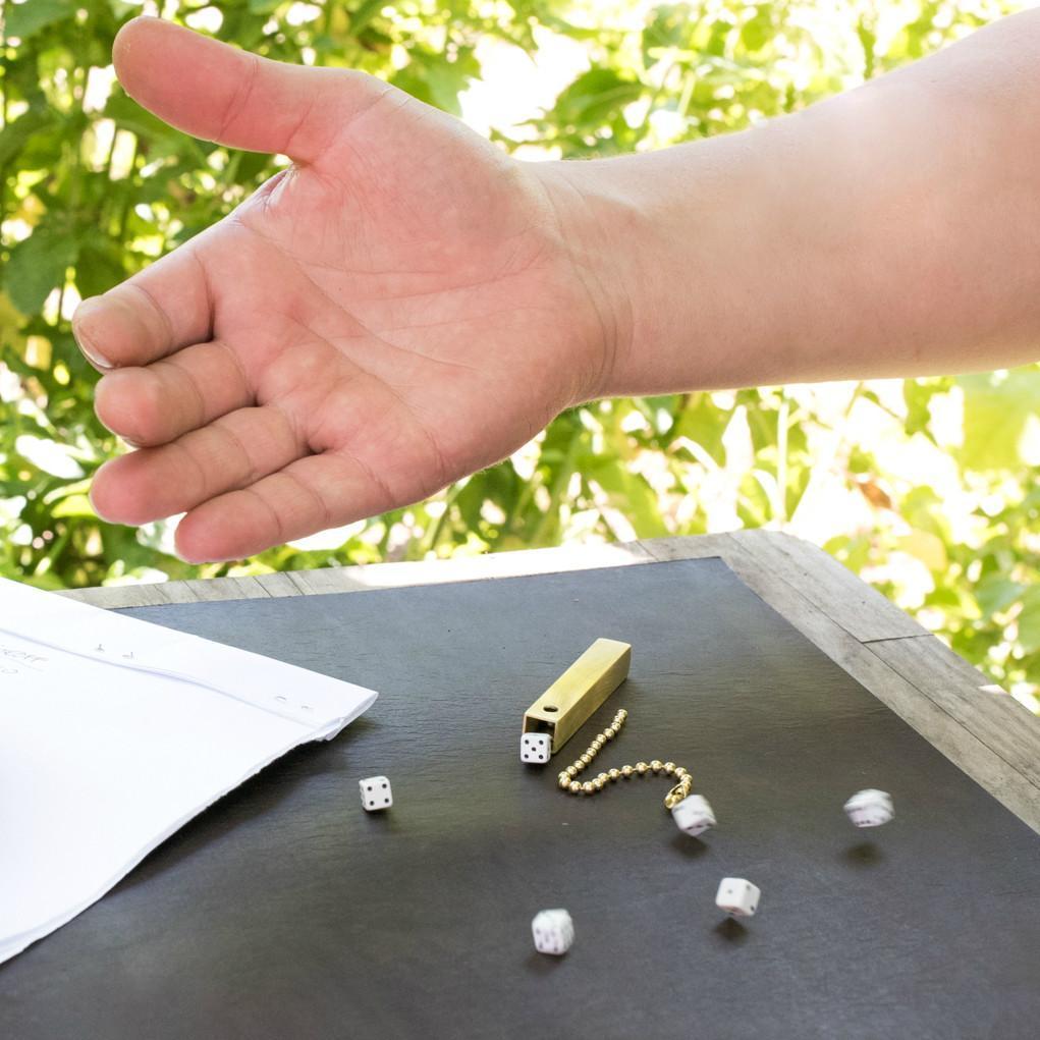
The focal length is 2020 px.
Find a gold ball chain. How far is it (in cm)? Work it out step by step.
Location: (623, 771)
Edges: (567, 765), (693, 779)
Span in the image = sqrt((693 - 567)^2 + (779 - 765)^2) = 127 px
True span: about 2.1 cm
Depth = focal length * true span / span in the image = 2020 * 2.1 / 127 = 33.4 cm
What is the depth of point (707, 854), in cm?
31.8
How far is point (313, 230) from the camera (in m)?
0.38
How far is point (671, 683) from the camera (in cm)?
37.0
